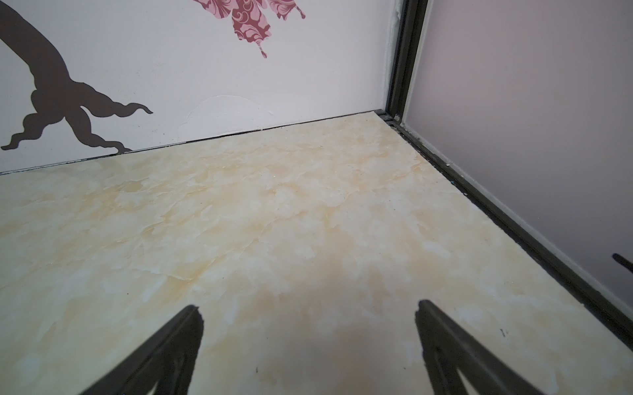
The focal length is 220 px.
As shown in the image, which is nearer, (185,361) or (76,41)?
(185,361)

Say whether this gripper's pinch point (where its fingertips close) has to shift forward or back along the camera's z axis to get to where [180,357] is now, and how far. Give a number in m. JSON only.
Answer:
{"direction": "back", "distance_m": 0.017}

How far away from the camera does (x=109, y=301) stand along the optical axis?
210 mm

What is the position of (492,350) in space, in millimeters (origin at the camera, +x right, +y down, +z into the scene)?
(138, 113, 167)

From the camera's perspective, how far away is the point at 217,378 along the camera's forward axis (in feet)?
0.538

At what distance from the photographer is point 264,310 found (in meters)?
0.197

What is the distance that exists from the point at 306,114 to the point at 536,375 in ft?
1.519

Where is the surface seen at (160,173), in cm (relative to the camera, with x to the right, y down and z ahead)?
(-24.1, -2.5, 36.2)

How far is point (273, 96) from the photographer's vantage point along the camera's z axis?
1.488 feet

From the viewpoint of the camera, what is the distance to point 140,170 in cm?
36.9

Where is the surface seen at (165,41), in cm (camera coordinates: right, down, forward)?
(-23.7, -22.9, 36.6)

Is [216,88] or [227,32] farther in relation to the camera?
[216,88]

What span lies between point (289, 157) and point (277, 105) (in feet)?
0.481

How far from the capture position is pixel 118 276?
0.228 meters

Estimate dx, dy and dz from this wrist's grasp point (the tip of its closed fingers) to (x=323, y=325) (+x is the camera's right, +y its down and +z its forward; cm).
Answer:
(1.2, 5.6, 9.1)

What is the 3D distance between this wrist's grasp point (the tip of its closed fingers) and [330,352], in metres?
0.104

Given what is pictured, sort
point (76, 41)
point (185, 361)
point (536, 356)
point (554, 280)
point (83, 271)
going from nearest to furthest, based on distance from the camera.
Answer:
point (185, 361) → point (536, 356) → point (554, 280) → point (83, 271) → point (76, 41)

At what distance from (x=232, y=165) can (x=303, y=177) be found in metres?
0.125

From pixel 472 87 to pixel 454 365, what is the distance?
0.377m

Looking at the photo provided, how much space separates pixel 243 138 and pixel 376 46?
31.6 cm

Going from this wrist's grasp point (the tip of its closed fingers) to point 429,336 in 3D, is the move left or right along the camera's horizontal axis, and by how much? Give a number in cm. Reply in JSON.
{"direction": "right", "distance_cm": 4.7}

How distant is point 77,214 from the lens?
0.981 ft

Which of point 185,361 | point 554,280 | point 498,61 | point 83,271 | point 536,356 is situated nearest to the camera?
point 185,361

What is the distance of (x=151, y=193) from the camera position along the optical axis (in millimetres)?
325

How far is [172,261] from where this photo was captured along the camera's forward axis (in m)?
0.239

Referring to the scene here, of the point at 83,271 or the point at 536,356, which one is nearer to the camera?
the point at 536,356

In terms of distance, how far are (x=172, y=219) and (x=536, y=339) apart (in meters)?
0.374
